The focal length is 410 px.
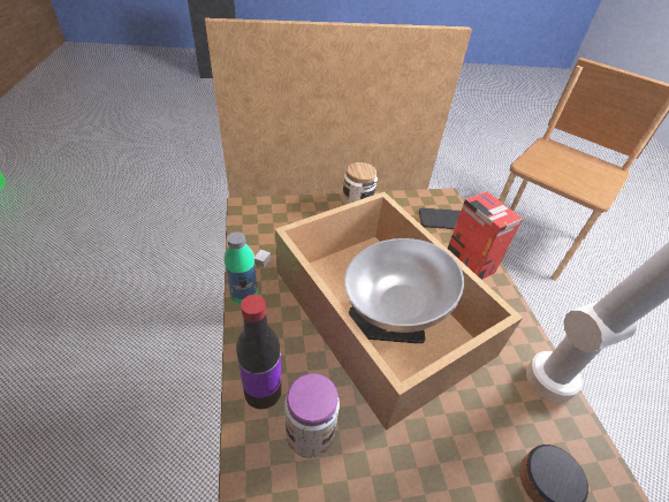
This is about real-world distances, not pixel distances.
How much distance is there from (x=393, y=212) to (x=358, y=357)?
1.121ft

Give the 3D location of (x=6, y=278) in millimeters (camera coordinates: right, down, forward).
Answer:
(-1397, 115, 1781)

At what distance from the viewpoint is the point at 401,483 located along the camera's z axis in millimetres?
592

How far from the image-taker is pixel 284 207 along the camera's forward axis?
1.011 metres

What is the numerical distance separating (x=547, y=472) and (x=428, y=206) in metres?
0.642

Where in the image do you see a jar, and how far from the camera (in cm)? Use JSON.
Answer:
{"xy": [311, 415], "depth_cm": 52.7}

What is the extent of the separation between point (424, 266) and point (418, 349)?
151 mm

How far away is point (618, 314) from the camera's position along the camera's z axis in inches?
21.37

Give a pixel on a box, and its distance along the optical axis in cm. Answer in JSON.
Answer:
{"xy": [484, 234], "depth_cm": 80.5}

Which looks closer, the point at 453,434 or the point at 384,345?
the point at 453,434

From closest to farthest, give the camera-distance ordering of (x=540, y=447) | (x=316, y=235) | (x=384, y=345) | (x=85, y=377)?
(x=540, y=447) → (x=384, y=345) → (x=316, y=235) → (x=85, y=377)

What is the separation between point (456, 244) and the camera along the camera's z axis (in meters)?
0.887

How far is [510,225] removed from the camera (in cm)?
77.8

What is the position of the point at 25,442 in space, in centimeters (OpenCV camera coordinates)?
(-97.6, 60.7, 132.9)

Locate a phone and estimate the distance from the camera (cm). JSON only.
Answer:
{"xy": [439, 218], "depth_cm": 101.0}

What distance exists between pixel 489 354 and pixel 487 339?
8.7cm

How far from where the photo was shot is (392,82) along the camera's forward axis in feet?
3.483

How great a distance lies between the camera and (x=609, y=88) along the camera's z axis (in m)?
1.762

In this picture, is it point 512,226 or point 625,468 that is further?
point 512,226

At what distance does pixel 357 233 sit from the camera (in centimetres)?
90.6

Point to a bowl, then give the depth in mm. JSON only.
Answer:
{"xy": [404, 284], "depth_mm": 748}
